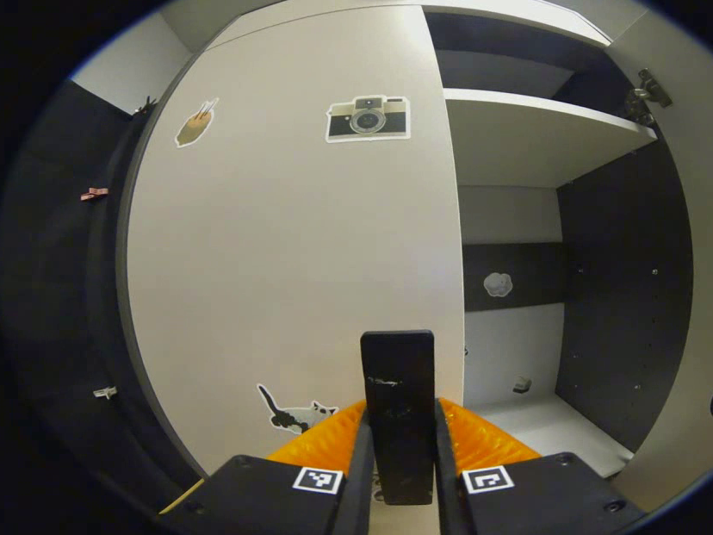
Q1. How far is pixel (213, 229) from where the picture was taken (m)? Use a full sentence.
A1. Pixel (213, 229) lies at roughly 0.166 m from the camera.

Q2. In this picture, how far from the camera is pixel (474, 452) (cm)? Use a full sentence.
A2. The z-distance from the camera to pixel (474, 452) is 7.3 cm.

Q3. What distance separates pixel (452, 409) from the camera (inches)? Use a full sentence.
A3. The estimated depth of pixel (452, 409) from the camera is 4.6 in.

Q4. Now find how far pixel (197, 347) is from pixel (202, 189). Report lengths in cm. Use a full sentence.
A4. The real-world distance between pixel (202, 189) and pixel (197, 347) is approximately 12.3 cm.

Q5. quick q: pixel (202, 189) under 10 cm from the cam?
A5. Nope.

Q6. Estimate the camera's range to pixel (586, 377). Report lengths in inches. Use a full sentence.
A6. Pixel (586, 377) lies at roughly 7.0 in from the camera.

